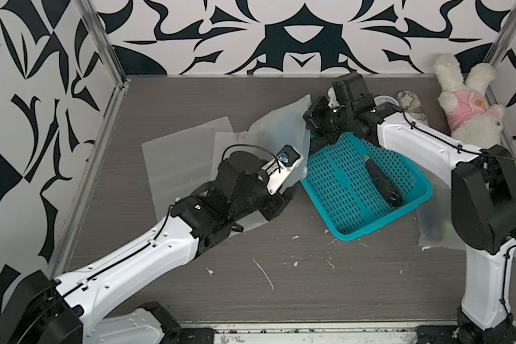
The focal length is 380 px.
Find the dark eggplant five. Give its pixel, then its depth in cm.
(390, 190), 93.1 cm
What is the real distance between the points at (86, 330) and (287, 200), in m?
0.369
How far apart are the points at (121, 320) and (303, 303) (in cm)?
37.9
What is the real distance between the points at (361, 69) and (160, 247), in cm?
90.3
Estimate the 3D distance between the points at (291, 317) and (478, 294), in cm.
37.0
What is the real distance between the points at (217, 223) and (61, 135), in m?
0.596
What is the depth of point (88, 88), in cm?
108.4
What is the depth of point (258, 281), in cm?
83.9
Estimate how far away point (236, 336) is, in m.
0.769
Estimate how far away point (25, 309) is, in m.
0.417
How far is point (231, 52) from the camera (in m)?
1.189
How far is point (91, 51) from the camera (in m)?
1.122
